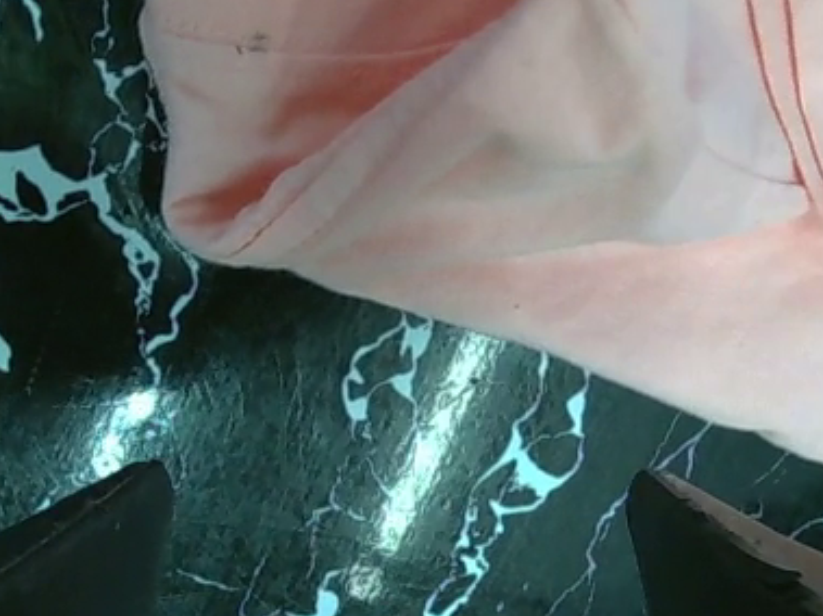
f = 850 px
Along the gripper's forward direction, how far do the fingertips have left to the cloth @ (732, 131)? Tell me briefly.
9.4 centimeters ahead.
how far is the cloth @ (732, 131) off the gripper centerline, left or right? Tell me briefly.
7.8 centimeters right, more or less.
